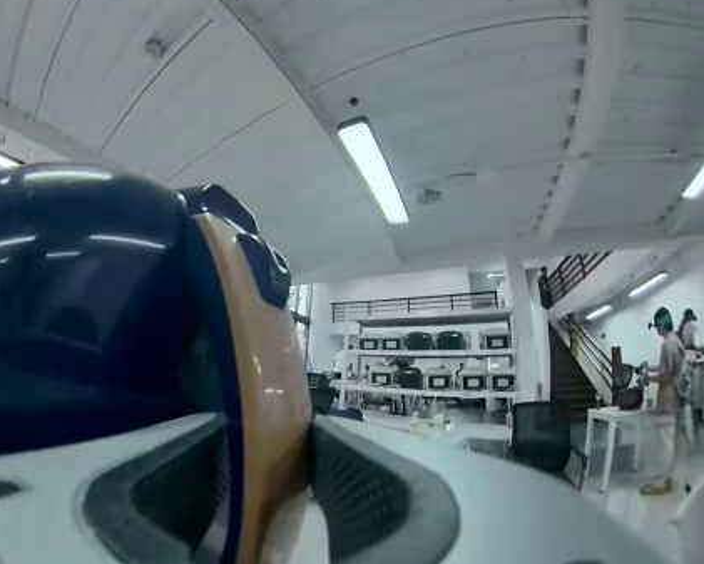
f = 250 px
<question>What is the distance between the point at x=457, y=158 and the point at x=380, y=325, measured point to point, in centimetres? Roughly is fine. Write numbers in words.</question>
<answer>Two hundred nine centimetres.</answer>
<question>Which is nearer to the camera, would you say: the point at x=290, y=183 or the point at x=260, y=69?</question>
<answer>The point at x=260, y=69.</answer>
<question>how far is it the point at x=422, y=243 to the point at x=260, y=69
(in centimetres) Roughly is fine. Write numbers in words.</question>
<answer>Two hundred seventy-three centimetres.</answer>
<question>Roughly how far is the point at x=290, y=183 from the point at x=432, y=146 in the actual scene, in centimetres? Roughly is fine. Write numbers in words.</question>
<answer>One hundred twenty-eight centimetres.</answer>
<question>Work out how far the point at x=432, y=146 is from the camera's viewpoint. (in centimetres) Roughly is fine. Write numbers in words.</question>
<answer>One hundred ninety-eight centimetres.</answer>
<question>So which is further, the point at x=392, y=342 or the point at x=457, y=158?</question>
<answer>The point at x=392, y=342.</answer>
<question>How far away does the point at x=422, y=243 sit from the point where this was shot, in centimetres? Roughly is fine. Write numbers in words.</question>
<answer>Three hundred forty-three centimetres.</answer>
